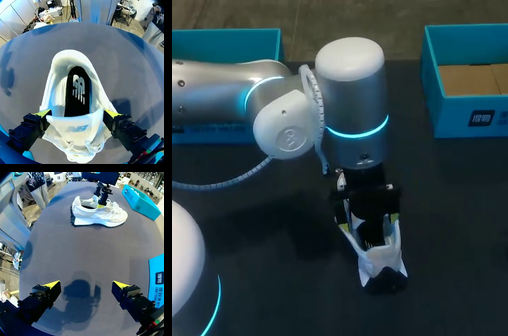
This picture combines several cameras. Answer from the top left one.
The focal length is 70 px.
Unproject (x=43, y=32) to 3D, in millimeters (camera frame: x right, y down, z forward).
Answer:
(-175, -233, 240)

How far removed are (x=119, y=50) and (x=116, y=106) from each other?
183 millimetres

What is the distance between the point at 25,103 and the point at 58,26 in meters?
0.348

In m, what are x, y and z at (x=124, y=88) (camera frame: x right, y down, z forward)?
(0.127, 0.019, 0.188)

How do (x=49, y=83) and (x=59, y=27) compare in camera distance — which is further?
(x=59, y=27)

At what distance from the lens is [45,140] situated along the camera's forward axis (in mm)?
166

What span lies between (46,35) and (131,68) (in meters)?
0.348

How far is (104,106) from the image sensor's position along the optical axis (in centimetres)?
10.0

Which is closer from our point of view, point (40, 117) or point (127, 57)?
point (40, 117)

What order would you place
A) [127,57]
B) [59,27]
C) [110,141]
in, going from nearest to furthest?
[110,141], [127,57], [59,27]

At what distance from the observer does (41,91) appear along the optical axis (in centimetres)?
19.5

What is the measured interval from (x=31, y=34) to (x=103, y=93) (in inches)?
16.45

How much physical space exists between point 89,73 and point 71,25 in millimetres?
274

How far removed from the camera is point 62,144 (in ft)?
0.283

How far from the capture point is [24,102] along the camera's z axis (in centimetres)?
19.1

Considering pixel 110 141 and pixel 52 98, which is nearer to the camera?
pixel 52 98

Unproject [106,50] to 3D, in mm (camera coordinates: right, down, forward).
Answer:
(81, -103, 210)

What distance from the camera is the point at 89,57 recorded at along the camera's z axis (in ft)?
0.679

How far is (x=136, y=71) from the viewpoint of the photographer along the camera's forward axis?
7.67 inches

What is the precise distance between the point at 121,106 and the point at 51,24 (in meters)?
0.439

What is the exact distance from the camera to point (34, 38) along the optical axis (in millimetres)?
237

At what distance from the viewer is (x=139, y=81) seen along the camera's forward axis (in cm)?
18.9

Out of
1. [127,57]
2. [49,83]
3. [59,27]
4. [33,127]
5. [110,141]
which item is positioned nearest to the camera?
[33,127]
